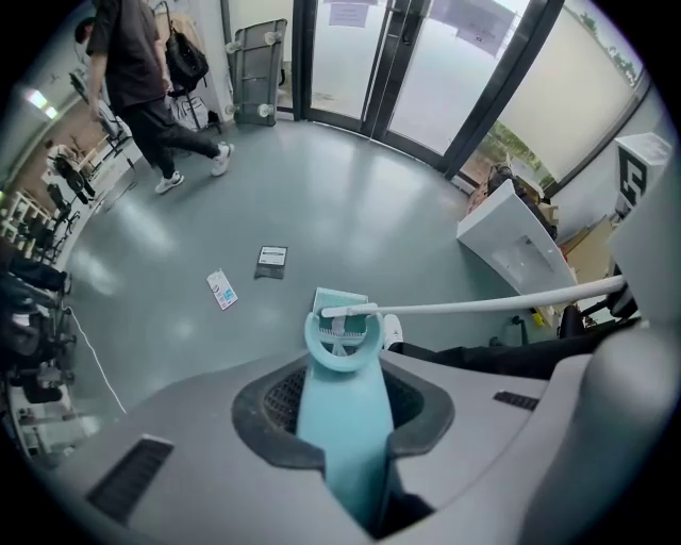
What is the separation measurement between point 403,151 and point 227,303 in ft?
6.491

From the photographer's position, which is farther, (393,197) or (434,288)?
(393,197)

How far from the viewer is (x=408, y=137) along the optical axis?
49.66 inches

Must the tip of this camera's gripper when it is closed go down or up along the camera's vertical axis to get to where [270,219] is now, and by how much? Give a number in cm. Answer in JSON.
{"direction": "up", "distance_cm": 35.2}

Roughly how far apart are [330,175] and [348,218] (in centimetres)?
43.5

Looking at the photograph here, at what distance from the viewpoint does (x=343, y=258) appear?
2.787ft

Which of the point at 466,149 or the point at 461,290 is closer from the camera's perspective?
the point at 461,290

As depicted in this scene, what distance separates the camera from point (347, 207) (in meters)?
0.986

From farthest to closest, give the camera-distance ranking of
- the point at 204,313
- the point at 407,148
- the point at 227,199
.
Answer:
the point at 407,148
the point at 227,199
the point at 204,313

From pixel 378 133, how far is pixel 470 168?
41.21 inches

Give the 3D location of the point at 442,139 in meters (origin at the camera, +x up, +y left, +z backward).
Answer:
(1.270, -0.987, -1.144)

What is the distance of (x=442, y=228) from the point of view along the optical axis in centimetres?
105.1

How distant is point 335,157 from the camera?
119.4 cm

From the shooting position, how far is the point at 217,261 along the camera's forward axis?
744mm

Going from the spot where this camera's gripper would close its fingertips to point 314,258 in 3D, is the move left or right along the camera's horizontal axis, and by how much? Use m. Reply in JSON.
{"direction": "left", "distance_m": 0.144}

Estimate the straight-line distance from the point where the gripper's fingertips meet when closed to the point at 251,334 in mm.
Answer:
717

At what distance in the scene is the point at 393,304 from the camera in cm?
79.1

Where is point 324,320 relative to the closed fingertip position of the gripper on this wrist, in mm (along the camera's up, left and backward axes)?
(-179, 84, -605)

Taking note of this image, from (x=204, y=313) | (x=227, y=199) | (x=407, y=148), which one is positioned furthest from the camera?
(x=407, y=148)

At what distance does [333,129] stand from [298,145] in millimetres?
545

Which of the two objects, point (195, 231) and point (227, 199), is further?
point (227, 199)

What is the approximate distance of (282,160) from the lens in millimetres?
1103

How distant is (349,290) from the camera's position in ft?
2.590

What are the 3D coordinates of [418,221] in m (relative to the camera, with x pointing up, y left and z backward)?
(0.340, -0.548, -1.034)

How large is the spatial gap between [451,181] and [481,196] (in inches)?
16.24

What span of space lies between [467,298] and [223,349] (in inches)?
54.88

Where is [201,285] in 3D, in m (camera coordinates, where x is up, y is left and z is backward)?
(-0.081, 0.727, -0.684)
